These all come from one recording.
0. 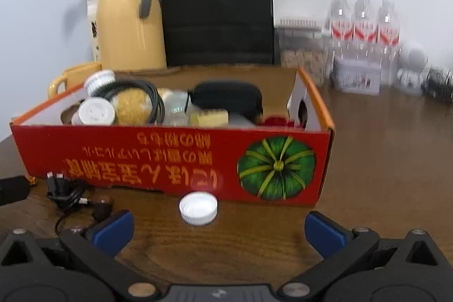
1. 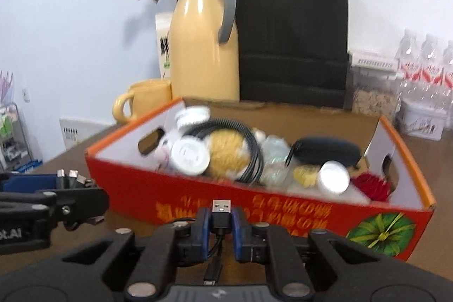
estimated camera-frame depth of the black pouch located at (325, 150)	23 centimeters.
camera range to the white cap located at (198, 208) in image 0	20 centimeters.
